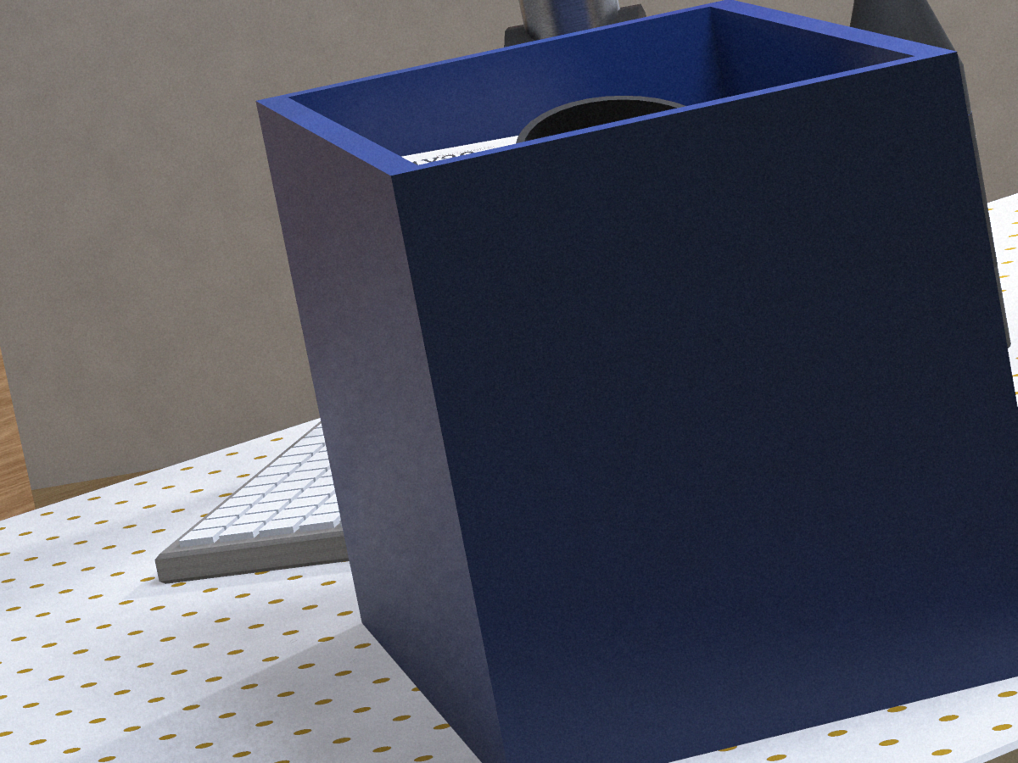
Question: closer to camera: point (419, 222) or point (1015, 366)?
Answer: point (419, 222)

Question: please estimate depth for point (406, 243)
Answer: 4.6 feet

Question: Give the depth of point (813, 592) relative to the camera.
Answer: 4.8 feet

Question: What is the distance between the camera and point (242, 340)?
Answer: 17.3 feet

